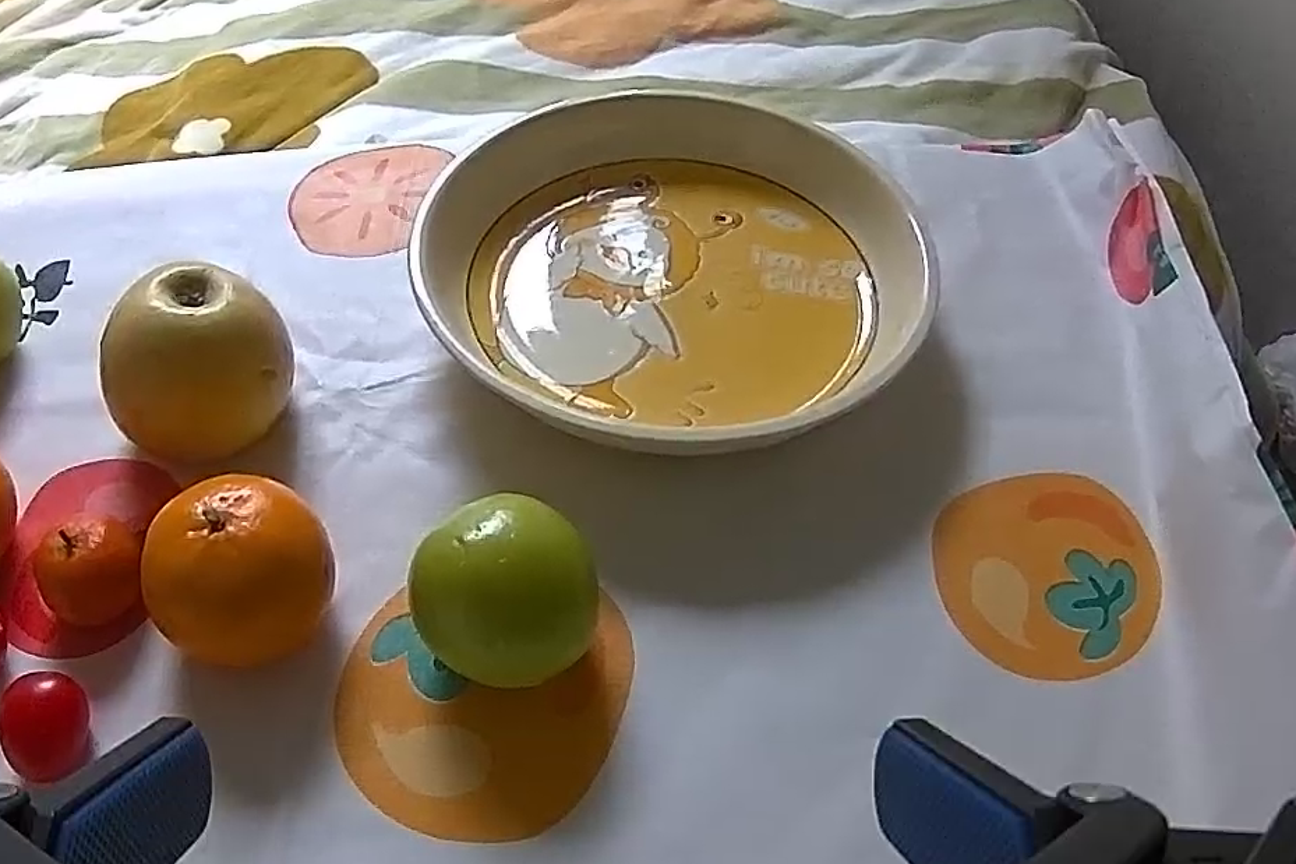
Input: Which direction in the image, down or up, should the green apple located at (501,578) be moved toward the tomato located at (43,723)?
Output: Down.
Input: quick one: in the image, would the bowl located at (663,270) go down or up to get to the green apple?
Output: Down.
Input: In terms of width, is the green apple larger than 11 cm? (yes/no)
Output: No.
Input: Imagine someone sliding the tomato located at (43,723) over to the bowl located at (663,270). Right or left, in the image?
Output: Right.
